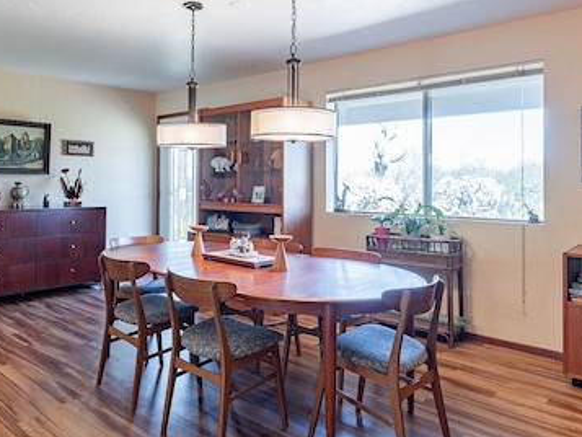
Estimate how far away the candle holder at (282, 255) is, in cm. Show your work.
Endpoints: (281, 233), (281, 272)
Physical span ≈ 22.4 cm
Span in the image = 272 - 233 = 39 px
Focal length ≈ 480 px
Distance from the camera = focal length * physical span / span in the image = 480 * 22.4 / 39 = 275.7 cm
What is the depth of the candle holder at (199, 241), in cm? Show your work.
Endpoints: (199, 224), (195, 257)
Physical span ≈ 23.3 cm
Span in the image = sqrt((199 - 195)^2 + (257 - 224)^2) = 33 px
Distance from the camera = focal length * physical span / span in the image = 480 * 23.3 / 33 = 338.9 cm
